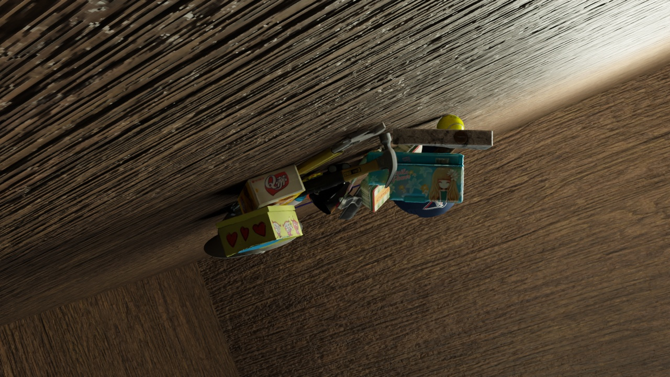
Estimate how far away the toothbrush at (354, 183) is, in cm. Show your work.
Edge pixels: (362, 158), (354, 204)
Actual span across the line of sight ~ 12.7 cm
Apparent span = sqrt((362 - 354)**2 + (204 - 158)**2) = 47 px
Focal length ~ 480 px
Distance from the camera = focal length * actual span / apparent span = 480 * 12.7 / 47 = 129.7 cm
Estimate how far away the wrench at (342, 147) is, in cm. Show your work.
Edge pixels: (297, 171), (384, 123)
Actual span across the line of sight ~ 20.5 cm
Apparent span = sqrt((384 - 297)**2 + (171 - 123)**2) = 99 px
Distance from the camera = focal length * actual span / apparent span = 480 * 20.5 / 99 = 99.4 cm
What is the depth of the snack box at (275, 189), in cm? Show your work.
Edge pixels: (237, 201), (301, 180)
Actual span across the line of sight ~ 15.2 cm
Apparent span = sqrt((301 - 237)**2 + (201 - 180)**2) = 67 px
Distance from the camera = focal length * actual span / apparent span = 480 * 15.2 / 67 = 108.9 cm
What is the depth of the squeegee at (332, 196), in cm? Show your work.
Edge pixels: (309, 200), (360, 192)
Actual span across the line of sight ~ 15.9 cm
Apparent span = sqrt((360 - 309)**2 + (200 - 192)**2) = 52 px
Distance from the camera = focal length * actual span / apparent span = 480 * 15.9 / 52 = 146.8 cm
